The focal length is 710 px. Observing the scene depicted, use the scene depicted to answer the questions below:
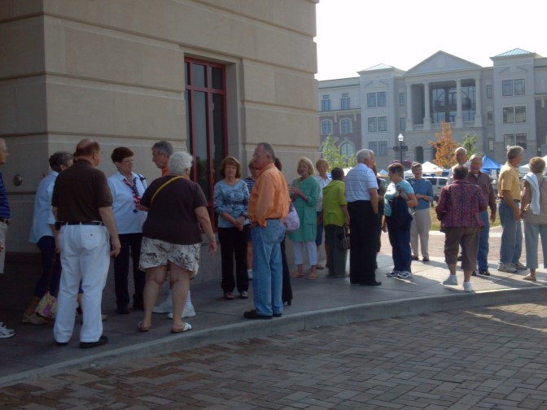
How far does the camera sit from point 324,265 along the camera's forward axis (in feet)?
41.3

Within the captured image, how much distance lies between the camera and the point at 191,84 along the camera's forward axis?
35.3 ft

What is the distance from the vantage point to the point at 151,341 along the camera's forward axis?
691 cm

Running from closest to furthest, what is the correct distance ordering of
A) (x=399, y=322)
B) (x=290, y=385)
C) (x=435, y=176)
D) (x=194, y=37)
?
(x=290, y=385)
(x=399, y=322)
(x=194, y=37)
(x=435, y=176)

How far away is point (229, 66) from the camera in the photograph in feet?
37.3

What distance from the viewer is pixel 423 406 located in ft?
17.2

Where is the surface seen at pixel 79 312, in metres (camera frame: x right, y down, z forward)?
(-2.31, 1.28, 8.49)

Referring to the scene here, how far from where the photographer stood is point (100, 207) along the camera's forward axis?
665 cm

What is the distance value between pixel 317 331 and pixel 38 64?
4385 millimetres

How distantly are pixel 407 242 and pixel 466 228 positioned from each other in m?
1.53

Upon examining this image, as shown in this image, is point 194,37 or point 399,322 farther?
point 194,37

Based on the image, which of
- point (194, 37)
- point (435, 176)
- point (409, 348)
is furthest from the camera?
point (435, 176)

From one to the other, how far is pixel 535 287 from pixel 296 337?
13.6ft

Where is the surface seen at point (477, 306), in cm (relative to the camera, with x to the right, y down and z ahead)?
(276, 137, 963)

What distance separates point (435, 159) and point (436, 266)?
66758 millimetres

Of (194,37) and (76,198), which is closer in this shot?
(76,198)

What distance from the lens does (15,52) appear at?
829cm

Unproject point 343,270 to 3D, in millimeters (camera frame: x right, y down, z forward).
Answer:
(1128, 1049, 11395)

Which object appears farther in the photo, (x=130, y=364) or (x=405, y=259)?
(x=405, y=259)

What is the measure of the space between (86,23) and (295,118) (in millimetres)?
4917

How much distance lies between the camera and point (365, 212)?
1028 cm

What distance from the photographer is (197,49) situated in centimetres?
1061

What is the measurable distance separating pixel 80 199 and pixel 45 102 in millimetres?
2019
